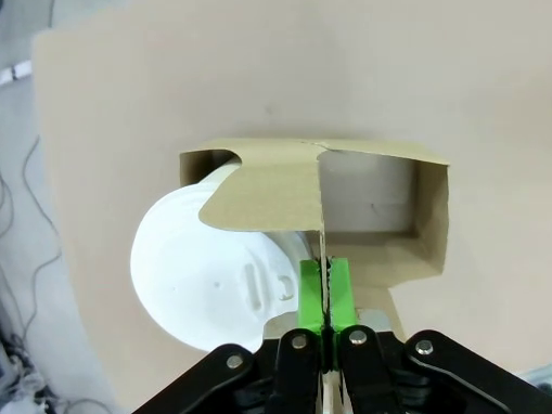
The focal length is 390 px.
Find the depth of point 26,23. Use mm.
1372

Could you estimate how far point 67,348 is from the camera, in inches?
62.2

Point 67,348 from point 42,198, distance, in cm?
69.9

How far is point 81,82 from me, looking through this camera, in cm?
45.5

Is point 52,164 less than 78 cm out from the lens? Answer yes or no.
Yes

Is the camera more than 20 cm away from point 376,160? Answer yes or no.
Yes

